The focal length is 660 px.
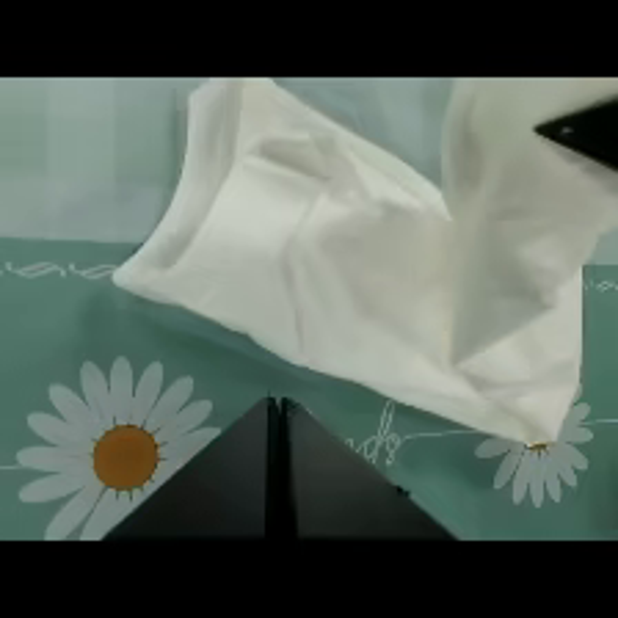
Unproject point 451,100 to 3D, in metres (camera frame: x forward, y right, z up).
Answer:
(0.488, 0.120, 0.161)

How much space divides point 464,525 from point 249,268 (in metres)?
0.245

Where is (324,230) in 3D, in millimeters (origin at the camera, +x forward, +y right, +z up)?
(440, 24, 59)

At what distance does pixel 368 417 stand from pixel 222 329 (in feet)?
0.396

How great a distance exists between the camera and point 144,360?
39.9 cm

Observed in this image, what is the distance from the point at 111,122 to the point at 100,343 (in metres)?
0.136

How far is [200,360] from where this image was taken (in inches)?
16.27

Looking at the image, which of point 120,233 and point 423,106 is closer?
point 120,233

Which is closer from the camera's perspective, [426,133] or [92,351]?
[92,351]

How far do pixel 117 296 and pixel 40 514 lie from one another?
0.426 ft

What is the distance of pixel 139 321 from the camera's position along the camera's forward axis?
0.400 meters

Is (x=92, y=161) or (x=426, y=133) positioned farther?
(x=426, y=133)

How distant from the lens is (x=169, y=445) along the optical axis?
39.9 cm

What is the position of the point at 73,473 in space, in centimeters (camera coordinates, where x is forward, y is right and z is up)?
(37.3, -12.1, -8.7)

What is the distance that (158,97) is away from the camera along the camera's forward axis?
0.419 m

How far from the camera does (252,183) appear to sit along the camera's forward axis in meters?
0.431

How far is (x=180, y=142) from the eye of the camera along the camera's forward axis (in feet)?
1.388

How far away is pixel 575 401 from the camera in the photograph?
53.8 centimetres

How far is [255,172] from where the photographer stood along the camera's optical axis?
1.419ft

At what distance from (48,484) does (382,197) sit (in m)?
0.279

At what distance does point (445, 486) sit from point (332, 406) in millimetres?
109
